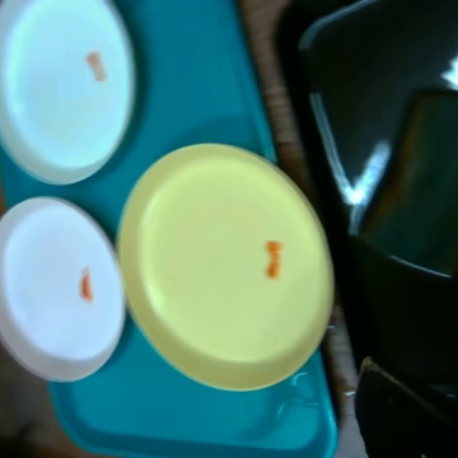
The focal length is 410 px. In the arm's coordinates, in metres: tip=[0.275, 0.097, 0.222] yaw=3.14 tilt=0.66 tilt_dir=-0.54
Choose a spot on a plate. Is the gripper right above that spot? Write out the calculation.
Plate: at (224, 261)
Spot straight below the gripper: (355, 250)
Offset right in the image: about -0.096 m
Offset up in the image: about -0.017 m
Image right, in the arm's axes = (cos(yaw), sin(yaw)) = (cos(3.14), sin(3.14)) = (-1.000, 0.002)
Image up, in the arm's axes = (-sin(yaw), cos(yaw)) = (-0.002, -1.000)
Move = offset right * image right + offset up * image up = -0.096 * (-1.000, 0.002) + (-0.017) * (-0.002, -1.000) = (0.096, 0.017) m
Goal = tip + move = (0.275, 0.097) + (0.096, 0.017) = (0.371, 0.114) m
Length of the move = sqrt(0.096^2 + 0.017^2) = 0.097 m
Lined up (within 0.02 m)? 0.097 >= 0.02, so no
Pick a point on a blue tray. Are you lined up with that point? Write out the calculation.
Blue tray: at (138, 411)
Spot straight below the gripper: (355, 250)
Offset right in the image: about -0.194 m
Offset up in the image: about -0.181 m
Image right, in the arm's axes = (cos(yaw), sin(yaw)) = (cos(3.14), sin(3.14)) = (-1.000, 0.002)
Image up, in the arm's axes = (-sin(yaw), cos(yaw)) = (-0.002, -1.000)
Move = offset right * image right + offset up * image up = -0.194 * (-1.000, 0.002) + (-0.181) * (-0.002, -1.000) = (0.194, 0.181) m
Goal = tip + move = (0.275, 0.097) + (0.194, 0.181) = (0.469, 0.278) m
Length of the move = sqrt(0.194^2 + 0.181^2) = 0.265 m
Lined up (within 0.02 m)? 0.265 >= 0.02, so no
